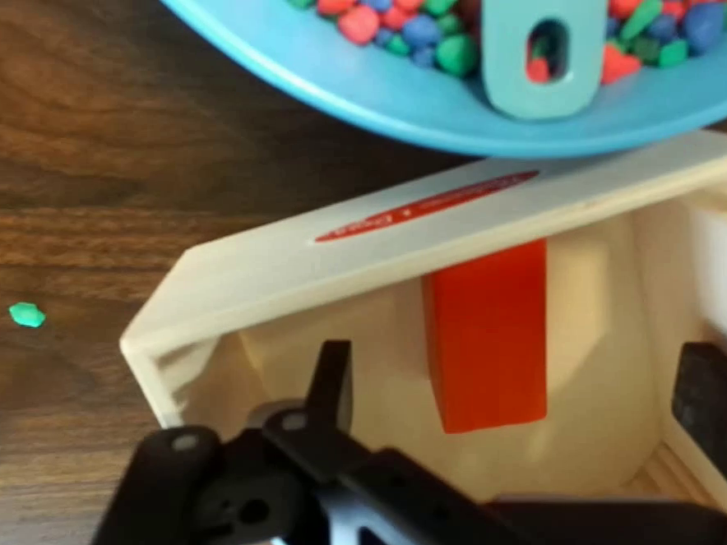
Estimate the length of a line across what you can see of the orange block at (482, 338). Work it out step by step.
Real size ~ 3.1 cm
Endpoints: (428, 344), (546, 332)
Size in pixels = sqrt((546 - 428)**2 + (344 - 332)**2) = 119 px
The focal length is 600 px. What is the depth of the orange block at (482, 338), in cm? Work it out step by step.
Distance = focal length * real size / size in pixels = 600 * 3.1 / 119 = 15.6 cm
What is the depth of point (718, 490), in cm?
17.4
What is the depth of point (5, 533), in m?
0.20
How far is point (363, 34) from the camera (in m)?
0.11
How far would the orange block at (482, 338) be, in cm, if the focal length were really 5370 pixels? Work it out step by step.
Distance = focal length * real size / size in pixels = 5370 * 3.1 / 119 = 139.9 cm
